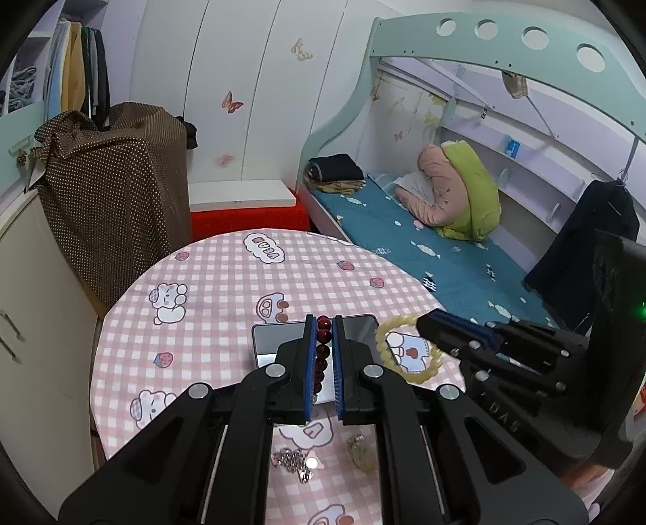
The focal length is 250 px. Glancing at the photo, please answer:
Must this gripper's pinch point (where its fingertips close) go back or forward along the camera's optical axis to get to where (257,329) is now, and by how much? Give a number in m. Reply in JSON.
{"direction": "forward", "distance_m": 0.115}

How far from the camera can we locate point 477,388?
3.44 inches

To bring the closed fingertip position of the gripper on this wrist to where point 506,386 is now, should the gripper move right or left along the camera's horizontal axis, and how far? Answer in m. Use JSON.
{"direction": "right", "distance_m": 0.087}

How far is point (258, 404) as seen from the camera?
0.06 m

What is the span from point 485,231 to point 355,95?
119.9 centimetres

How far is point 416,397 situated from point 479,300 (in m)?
1.11

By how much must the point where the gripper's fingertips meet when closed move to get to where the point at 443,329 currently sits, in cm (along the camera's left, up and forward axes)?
(-7.8, -1.0, 1.3)

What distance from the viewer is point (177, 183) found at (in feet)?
2.80

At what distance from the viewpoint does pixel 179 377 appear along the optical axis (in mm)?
231

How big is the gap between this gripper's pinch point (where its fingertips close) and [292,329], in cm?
14.2

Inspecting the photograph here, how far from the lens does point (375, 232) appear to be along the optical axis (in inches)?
46.91

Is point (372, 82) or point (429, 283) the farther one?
point (372, 82)

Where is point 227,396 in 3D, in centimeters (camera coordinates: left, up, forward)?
(3.2, -4.6, 7.0)

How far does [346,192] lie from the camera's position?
1.47 m

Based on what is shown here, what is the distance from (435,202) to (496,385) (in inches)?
58.00

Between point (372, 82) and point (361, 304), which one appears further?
point (372, 82)

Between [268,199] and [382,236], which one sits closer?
[382,236]

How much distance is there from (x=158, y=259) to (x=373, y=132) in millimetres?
1561

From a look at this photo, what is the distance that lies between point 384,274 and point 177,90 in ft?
4.52

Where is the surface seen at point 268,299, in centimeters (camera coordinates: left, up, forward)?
(8.2, -5.9, 36.2)

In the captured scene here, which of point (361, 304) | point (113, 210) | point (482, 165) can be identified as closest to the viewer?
point (361, 304)

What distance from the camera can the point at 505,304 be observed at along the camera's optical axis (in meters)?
0.96

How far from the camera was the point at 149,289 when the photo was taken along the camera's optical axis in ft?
1.03

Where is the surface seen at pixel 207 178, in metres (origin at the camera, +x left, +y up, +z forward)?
(0.708, 0.497, 1.347)

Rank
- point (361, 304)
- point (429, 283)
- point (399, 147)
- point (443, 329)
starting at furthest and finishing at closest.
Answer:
point (399, 147), point (429, 283), point (361, 304), point (443, 329)

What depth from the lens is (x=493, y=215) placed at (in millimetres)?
1263

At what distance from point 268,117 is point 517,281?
1784 millimetres
